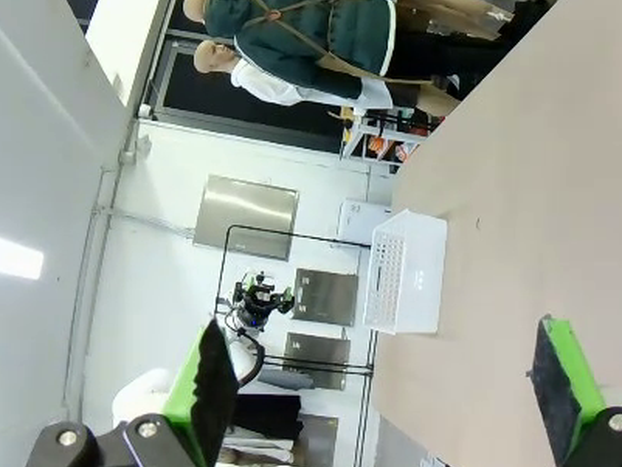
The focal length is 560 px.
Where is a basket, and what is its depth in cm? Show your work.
Pixel: (410, 241)
Endpoints: (399, 333), (411, 212)
Apparent size = sqrt((411 - 399)^2 + (333 - 212)^2) = 122 px
Physical size: about 20.1 cm
Depth = focal length * physical size / apparent size = 560 * 20.1 / 122 = 92.3 cm
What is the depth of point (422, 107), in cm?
283.2
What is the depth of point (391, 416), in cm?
105.9
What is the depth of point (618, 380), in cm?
41.9
